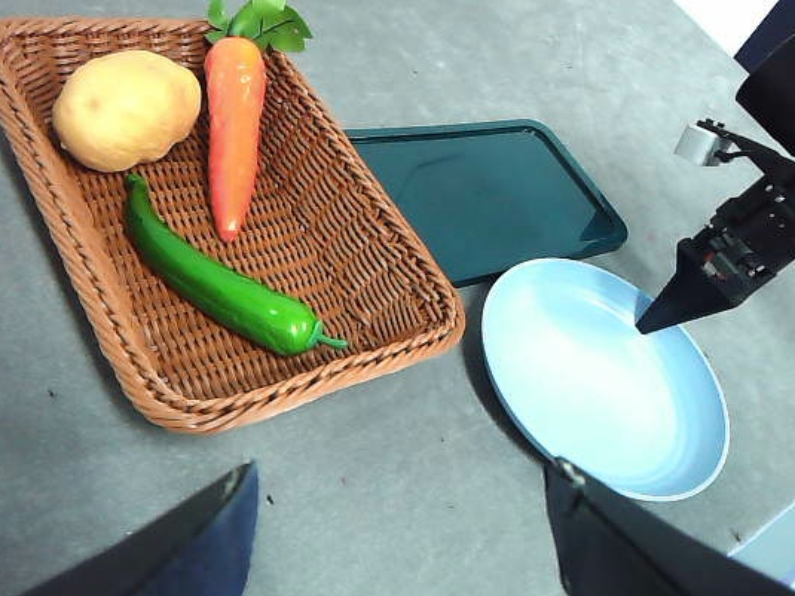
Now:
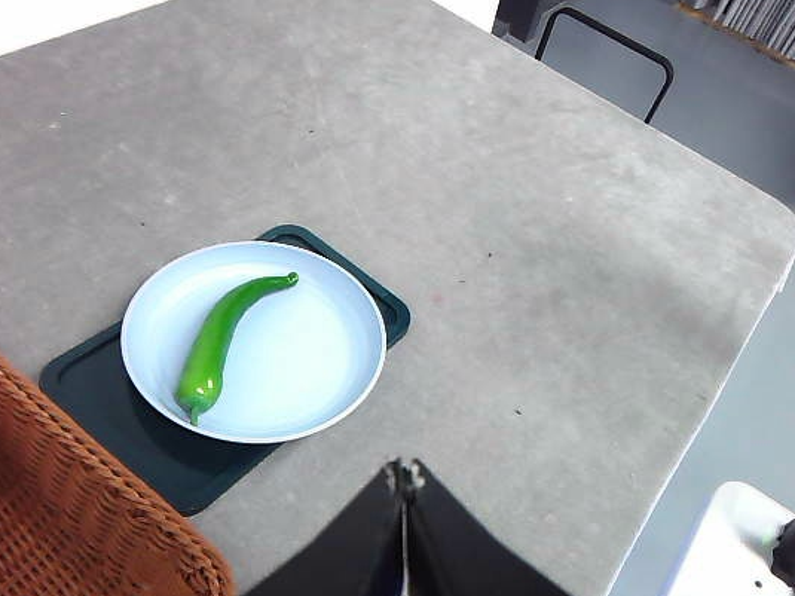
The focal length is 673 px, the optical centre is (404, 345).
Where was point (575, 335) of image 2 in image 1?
[771, 318]
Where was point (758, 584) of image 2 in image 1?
out of view
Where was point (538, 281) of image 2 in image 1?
hidden
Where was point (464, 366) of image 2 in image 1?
hidden
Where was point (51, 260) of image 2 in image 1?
[336, 63]
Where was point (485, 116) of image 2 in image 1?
[722, 121]
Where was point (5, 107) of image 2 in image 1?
out of view
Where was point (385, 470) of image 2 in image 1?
on the gripper
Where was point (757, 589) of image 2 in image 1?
out of view
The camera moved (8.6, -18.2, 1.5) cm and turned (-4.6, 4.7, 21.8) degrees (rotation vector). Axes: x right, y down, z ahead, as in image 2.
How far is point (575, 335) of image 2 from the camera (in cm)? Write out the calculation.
Match in image 1: (771, 318)
Lens distortion: small
Corrected for the turn = (771, 318) rotated by (4.6, -4.7, -21.8) degrees = (663, 146)
Parallax in y = 146 − 335 = -189 px
Pixels from centre = 146 − 345 = -199 px
Depth = (focal length × move down − pixels from centre × move ahead) ÷ parallax = (673 × (-18.2) − (-199) × 1.5) ÷ (-189) = (-12248.6 − (-298.5)) ÷ (-189) = -11950.1 ÷ (-189) = 63.2 cm
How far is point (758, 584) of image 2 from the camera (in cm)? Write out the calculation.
Match in image 1: out of view, so can't triangulate
Depth ≈ 51.4 cm
